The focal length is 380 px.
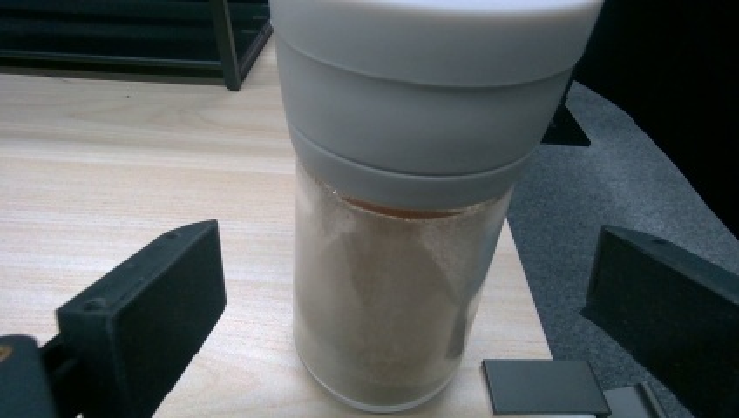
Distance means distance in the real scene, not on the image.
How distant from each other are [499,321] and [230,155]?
176 millimetres

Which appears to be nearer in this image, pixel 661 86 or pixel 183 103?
pixel 183 103

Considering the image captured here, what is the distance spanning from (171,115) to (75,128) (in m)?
0.058

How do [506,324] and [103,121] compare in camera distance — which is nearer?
[506,324]

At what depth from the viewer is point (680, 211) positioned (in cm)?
104.4

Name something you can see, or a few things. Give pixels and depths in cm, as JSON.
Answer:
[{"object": "tall white cap", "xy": [429, 110], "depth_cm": 5.3}]

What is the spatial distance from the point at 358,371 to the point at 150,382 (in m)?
0.060

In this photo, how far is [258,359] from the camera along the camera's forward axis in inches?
5.66

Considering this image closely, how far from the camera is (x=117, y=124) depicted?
249 mm

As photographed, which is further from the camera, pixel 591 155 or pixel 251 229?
pixel 591 155

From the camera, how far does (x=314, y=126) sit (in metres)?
0.063

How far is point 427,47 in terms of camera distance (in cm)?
4.7

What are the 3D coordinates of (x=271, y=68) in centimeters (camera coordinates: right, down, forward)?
(-8.2, -11.8, 31.8)

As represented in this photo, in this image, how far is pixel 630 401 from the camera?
0.450 ft

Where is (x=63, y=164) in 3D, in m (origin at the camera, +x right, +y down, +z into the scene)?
(-0.177, -0.026, 0.218)

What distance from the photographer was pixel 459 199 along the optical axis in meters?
0.066

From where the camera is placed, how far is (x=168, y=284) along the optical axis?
0.066 metres

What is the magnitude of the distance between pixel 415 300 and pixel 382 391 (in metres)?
0.042
